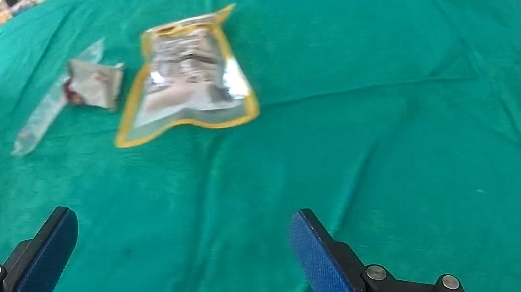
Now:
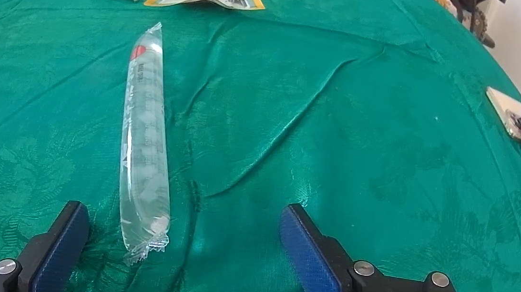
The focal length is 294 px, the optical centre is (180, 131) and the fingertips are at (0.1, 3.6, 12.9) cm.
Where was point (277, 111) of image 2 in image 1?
[284, 275]
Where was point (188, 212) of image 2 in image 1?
out of view
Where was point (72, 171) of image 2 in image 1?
out of view
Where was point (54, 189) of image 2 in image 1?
out of view
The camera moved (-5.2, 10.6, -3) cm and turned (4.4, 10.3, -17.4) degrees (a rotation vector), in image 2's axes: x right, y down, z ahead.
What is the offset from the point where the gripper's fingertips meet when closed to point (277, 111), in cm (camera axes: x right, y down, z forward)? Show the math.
Same point in image 1: (284, 275)
Lens distortion: too large to triangulate
Depth ≈ 16.2 cm
Right of the camera ≈ 5.5 cm
Down from the camera ≈ -1.2 cm
Offset = (right, down, depth) − fingertips = (5.5, -1.2, 16.2) − (0.1, 3.6, 12.9) = (5.4, -4.8, 3.3) cm
Would the fingertips close on that exact spot? no
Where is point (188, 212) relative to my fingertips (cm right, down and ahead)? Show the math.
Same point in image 1: out of view, so can't triangulate
Depth ≈ 12.1 cm
Right of the camera = (x − centre x) × depth ÷ focal length = (188 − 180) × 12.1 ÷ 294 = 0.3 cm
Down from the camera = (y − centre y) × depth ÷ focal length = (212 − 131) × 12.1 ÷ 294 = 3.3 cm
Offset = (right, down, depth) − fingertips = (0.3, 3.3, 12.1) − (0.1, 3.6, 12.9) = (0.2, -0.3, -0.8) cm
Would the fingertips close on that exact spot? yes
